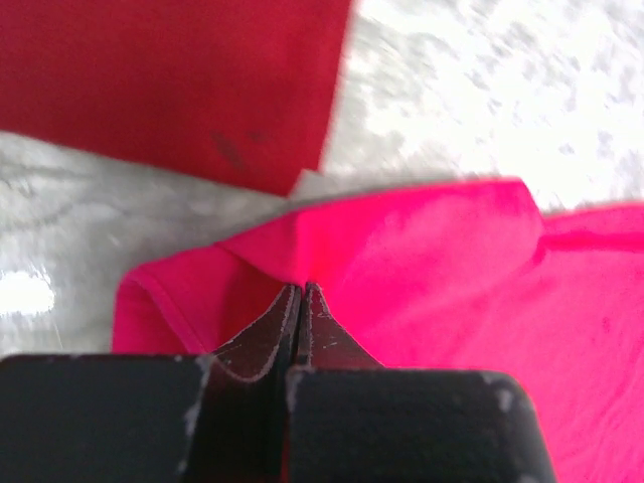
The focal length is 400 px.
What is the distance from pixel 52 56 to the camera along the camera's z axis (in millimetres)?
115

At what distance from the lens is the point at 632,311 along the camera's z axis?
1.279ft

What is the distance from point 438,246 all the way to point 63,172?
17.6 cm

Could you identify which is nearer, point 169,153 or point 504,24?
point 169,153

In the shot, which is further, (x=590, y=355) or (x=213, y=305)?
(x=590, y=355)

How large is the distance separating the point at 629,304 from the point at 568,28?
0.919ft

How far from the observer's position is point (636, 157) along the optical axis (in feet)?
1.058

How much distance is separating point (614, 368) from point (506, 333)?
20.9 cm

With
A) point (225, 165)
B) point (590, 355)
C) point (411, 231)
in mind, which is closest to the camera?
point (225, 165)

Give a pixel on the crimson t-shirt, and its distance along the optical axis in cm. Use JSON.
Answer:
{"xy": [453, 272], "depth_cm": 22.6}

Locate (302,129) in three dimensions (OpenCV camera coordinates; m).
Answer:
(-0.008, -0.047, 0.163)

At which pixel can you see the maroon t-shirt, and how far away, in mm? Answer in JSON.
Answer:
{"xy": [171, 81], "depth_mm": 132}

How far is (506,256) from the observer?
24.1 cm

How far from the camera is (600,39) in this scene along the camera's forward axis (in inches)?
10.36

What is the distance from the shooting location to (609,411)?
42.8cm

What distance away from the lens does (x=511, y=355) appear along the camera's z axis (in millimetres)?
306

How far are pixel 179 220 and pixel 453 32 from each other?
0.555 feet

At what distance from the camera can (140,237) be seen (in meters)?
0.159

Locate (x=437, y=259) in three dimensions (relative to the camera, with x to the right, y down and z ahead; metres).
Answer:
(0.065, 0.008, 0.218)
